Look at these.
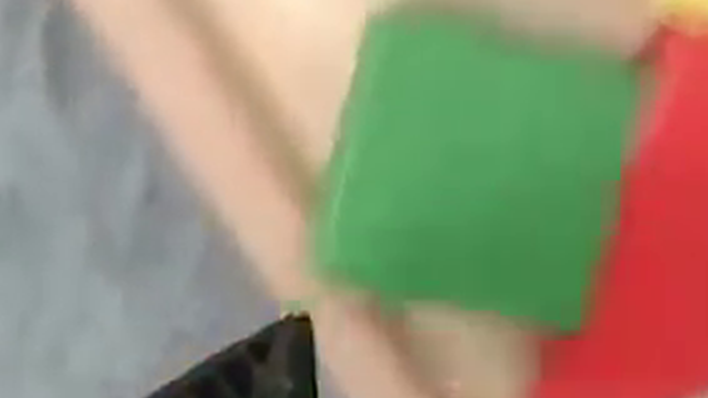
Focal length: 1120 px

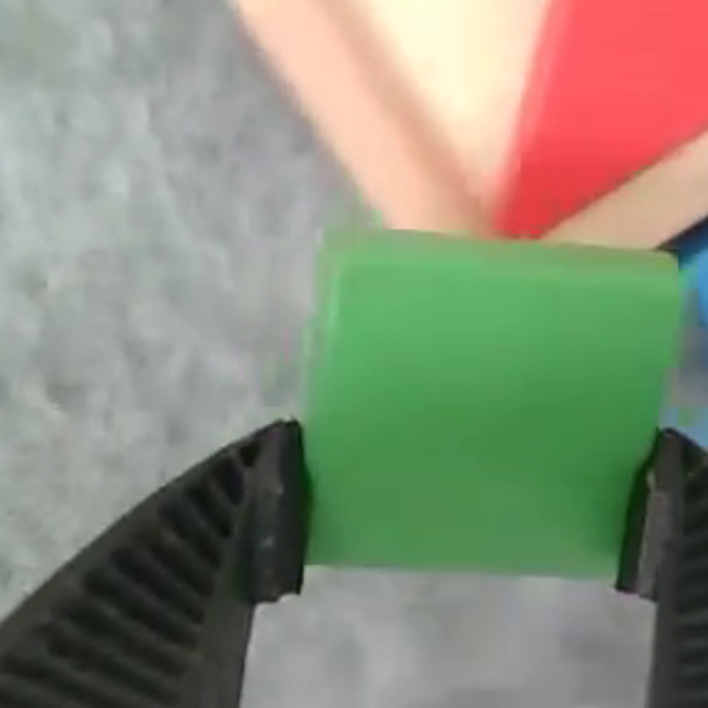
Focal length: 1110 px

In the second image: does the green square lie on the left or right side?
Right.
